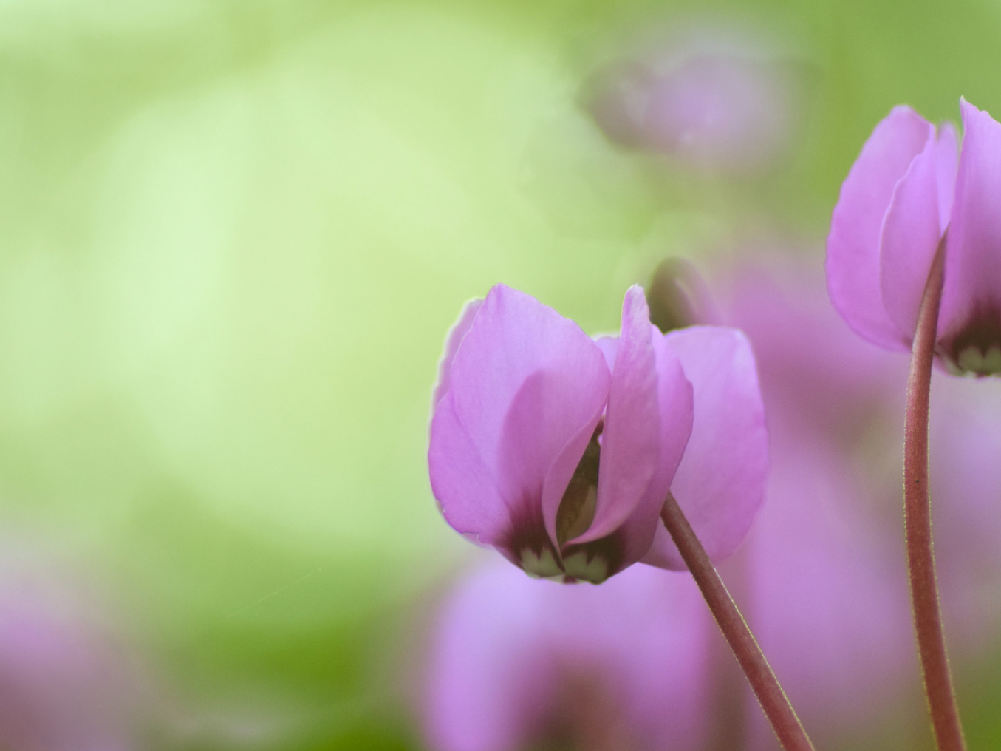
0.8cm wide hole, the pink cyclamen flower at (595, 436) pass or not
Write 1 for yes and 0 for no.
0
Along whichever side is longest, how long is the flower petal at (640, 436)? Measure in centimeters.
1.6cm
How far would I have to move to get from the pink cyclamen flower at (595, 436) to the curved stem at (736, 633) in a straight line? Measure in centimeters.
1.6cm
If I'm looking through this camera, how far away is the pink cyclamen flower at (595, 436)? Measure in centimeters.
7.2cm
